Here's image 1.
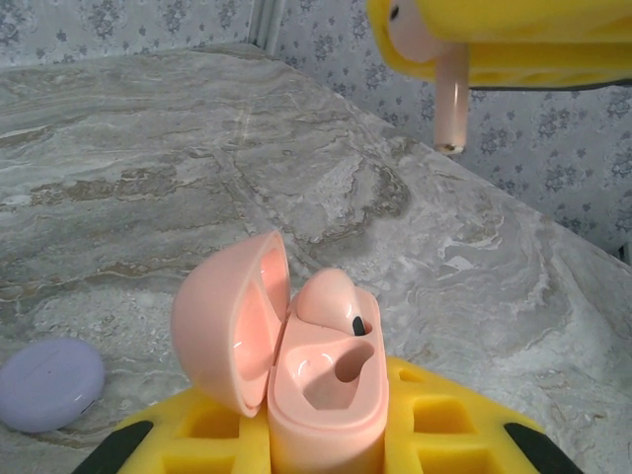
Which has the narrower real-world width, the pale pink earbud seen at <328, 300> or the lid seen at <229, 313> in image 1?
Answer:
The pale pink earbud.
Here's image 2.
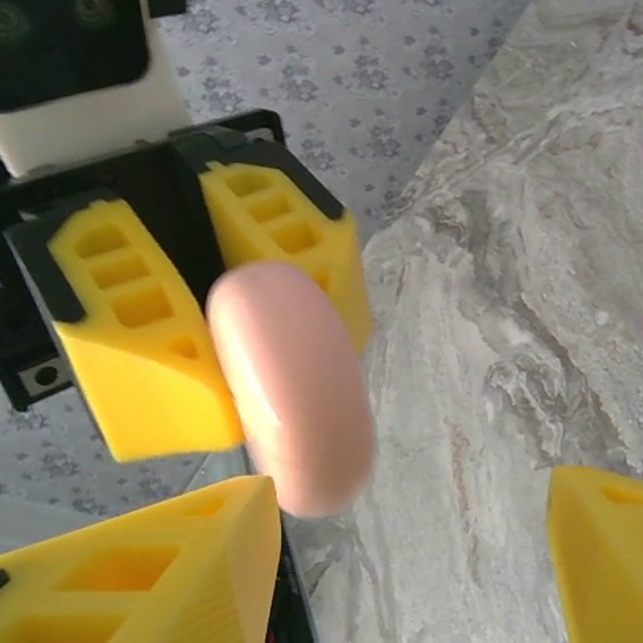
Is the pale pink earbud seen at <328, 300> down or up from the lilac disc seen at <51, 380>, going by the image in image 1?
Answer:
Up.
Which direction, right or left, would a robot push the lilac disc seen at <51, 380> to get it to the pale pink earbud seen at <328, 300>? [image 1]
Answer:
Right.
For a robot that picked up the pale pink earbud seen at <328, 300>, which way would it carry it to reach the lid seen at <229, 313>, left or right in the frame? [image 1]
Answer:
Left.
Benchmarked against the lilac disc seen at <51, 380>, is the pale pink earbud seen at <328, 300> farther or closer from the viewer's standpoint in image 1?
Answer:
Closer.
